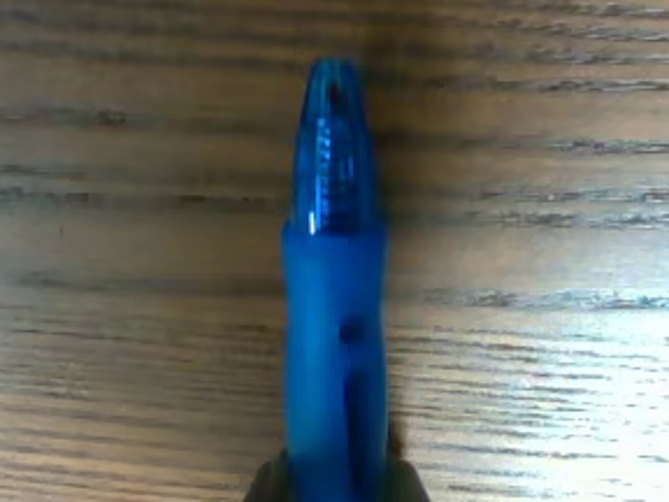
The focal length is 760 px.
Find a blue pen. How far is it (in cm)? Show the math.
Position in the image: (335, 224)
Edge pixels: (287, 350), (383, 349)
Size in the image = √((383 − 287)² + (350 − 349)²) = 96 px
Real size ≈ 1.0 cm
Depth = focal length × real size ÷ size in the image = 760 × 1.0 ÷ 96 = 7.9 cm
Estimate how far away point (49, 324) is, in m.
0.095
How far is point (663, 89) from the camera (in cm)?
7.9
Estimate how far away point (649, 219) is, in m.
0.084
